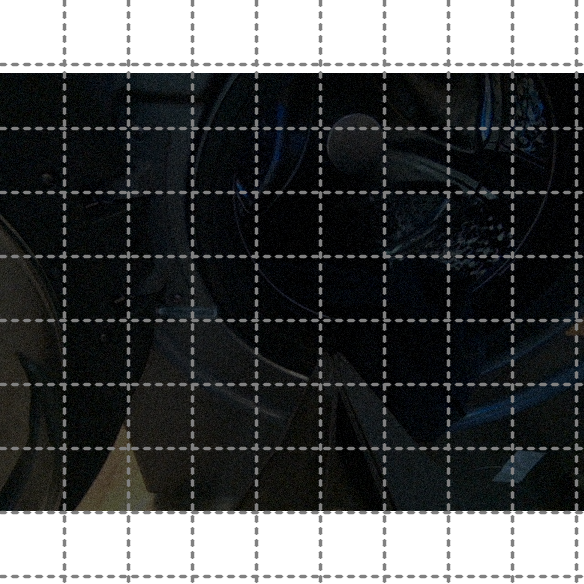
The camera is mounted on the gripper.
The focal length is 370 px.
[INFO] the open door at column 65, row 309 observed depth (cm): 23.4
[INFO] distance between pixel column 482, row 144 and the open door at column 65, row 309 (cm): 72.8
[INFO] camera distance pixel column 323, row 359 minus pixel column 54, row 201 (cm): -11.9
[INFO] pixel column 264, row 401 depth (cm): 42.2
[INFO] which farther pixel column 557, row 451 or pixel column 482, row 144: pixel column 482, row 144
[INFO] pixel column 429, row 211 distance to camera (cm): 75.4
